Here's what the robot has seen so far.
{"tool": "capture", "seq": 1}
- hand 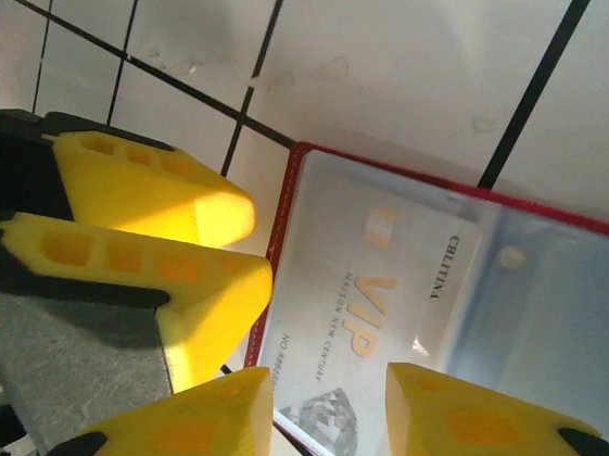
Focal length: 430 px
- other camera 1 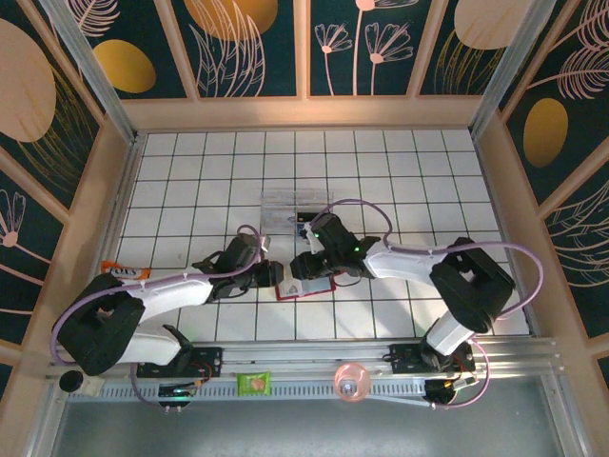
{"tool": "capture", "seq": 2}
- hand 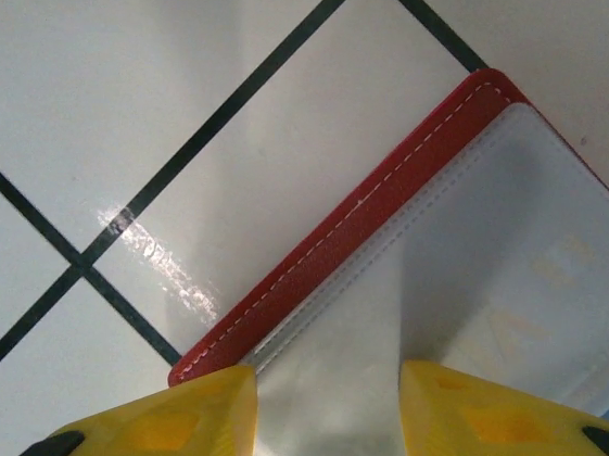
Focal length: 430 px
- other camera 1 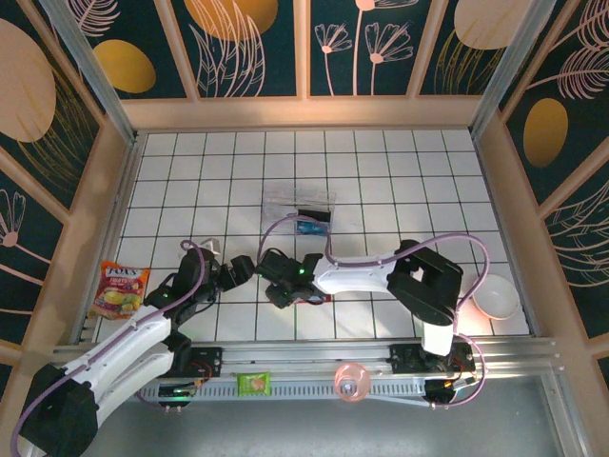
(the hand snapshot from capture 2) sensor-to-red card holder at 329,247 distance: 0.096 metres.
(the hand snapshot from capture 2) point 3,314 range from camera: 0.110 metres.
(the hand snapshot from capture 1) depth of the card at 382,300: 0.123 metres.
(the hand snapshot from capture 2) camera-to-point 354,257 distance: 0.094 metres.
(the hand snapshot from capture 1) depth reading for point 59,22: 0.274 metres.
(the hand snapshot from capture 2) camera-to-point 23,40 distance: 0.105 metres.
